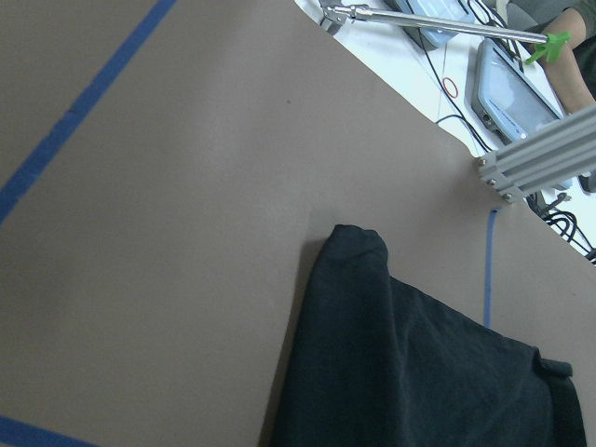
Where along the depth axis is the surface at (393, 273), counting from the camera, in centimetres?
about 39.5 cm

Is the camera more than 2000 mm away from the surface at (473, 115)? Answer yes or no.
no

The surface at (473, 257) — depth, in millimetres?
about 488 mm

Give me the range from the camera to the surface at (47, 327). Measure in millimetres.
about 218 mm

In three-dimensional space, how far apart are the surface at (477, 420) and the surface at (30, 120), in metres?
about 0.431 m

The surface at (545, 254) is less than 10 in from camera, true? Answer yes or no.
no

